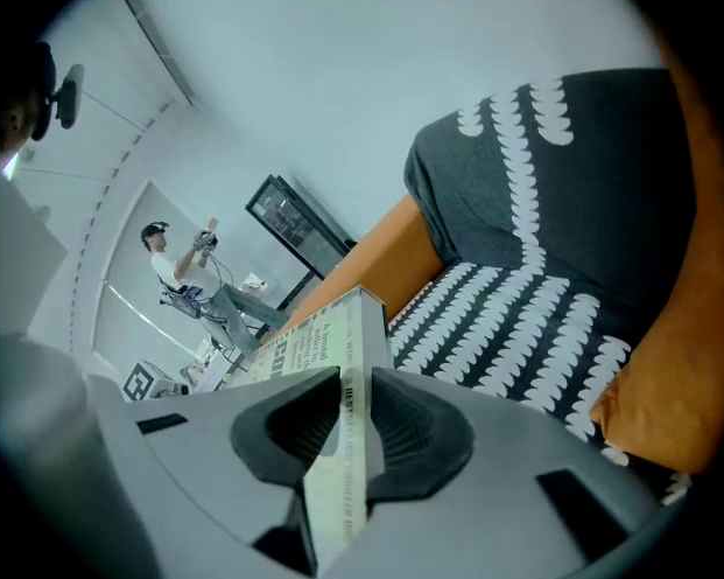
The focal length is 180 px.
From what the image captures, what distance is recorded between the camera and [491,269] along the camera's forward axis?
1.067 ft

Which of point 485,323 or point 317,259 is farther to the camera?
point 317,259

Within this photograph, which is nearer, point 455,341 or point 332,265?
point 455,341

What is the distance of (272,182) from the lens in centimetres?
107.7

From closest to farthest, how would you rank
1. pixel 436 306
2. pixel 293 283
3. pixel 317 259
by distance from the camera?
pixel 436 306, pixel 317 259, pixel 293 283

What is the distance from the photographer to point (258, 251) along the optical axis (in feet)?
5.860

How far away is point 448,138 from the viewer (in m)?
0.234

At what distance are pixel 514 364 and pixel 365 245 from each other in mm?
353

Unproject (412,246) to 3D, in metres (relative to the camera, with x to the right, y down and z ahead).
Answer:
(0.116, -0.098, 0.393)

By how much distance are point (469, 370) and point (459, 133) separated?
384mm

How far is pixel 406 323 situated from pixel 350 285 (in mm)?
152

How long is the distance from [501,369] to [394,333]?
0.227 m

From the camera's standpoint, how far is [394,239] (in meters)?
0.376

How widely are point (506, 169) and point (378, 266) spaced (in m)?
0.292

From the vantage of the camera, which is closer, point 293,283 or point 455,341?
point 455,341

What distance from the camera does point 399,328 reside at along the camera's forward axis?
15.42 inches

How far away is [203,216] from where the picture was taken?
57.57 inches

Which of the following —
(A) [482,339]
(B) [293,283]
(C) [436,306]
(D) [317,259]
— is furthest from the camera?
(B) [293,283]

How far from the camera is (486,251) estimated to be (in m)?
0.319

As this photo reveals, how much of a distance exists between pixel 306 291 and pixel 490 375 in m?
1.877

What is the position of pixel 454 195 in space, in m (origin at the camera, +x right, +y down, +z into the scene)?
(0.182, -0.185, 0.299)

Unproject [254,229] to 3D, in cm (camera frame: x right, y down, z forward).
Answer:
(-116.5, -64.8, 168.3)

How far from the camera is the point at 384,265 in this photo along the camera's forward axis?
1.256 ft
